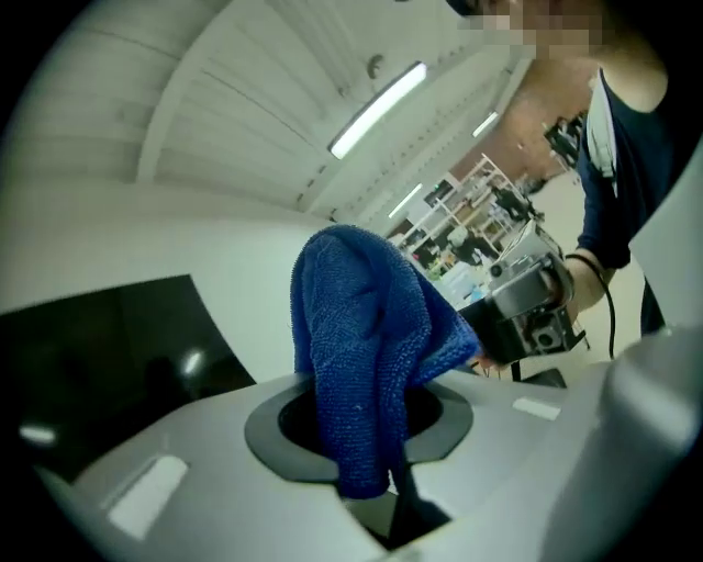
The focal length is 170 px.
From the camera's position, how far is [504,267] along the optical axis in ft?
0.573

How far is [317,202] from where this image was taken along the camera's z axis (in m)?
2.008

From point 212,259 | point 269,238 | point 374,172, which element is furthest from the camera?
point 374,172

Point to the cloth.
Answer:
(368,352)

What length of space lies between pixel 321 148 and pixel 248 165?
0.802 metres

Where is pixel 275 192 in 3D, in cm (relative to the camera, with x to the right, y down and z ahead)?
(-87.2, -93.0, 161.6)

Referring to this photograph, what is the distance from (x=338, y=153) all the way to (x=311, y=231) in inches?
36.25

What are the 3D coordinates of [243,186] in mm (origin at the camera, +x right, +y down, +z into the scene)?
(-1022, -837, 1250)

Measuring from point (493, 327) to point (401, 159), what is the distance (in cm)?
364.8

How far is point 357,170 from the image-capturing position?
229.1cm

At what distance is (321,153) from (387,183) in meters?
1.819

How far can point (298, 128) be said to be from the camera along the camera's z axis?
44.84 inches

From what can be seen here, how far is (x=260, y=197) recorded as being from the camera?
1518 mm

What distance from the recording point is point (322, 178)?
185.3 cm

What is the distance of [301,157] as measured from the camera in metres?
1.457

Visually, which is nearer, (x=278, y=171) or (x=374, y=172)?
(x=278, y=171)

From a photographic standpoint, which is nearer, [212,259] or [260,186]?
[212,259]

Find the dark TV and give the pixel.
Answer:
[111,352]

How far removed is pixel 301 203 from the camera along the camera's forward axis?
2008mm
